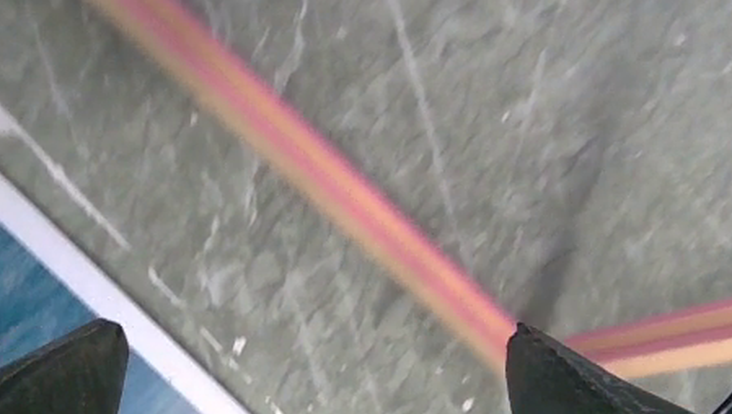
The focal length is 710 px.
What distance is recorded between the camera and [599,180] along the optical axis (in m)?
0.442

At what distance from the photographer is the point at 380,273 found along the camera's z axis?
399 millimetres

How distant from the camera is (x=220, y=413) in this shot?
36.7 cm

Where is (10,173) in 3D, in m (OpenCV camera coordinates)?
(-0.174, -0.016, 0.338)

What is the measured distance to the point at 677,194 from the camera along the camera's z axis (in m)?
0.461

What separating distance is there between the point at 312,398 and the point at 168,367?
0.081 meters

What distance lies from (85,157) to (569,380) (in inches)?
11.82

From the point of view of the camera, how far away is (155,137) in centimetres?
36.0

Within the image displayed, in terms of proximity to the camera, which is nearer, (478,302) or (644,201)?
(478,302)

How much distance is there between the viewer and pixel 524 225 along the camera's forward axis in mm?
427

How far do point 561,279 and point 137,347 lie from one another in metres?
0.252

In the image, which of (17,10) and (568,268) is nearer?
(17,10)

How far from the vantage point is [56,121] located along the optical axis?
0.345 metres

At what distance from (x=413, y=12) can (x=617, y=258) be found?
198 millimetres

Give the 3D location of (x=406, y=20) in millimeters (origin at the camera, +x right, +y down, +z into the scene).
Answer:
(22, -104, 402)

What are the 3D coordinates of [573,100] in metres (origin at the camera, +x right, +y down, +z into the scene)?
(0.125, -0.064, 0.436)

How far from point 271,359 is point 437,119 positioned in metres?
0.164

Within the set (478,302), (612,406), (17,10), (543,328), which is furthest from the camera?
(543,328)

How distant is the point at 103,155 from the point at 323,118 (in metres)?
0.117

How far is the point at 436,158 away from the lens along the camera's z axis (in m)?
0.408

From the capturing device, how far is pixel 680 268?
463 mm

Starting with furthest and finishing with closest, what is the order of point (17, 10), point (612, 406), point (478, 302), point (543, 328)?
point (543, 328)
point (478, 302)
point (17, 10)
point (612, 406)

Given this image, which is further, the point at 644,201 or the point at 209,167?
the point at 644,201
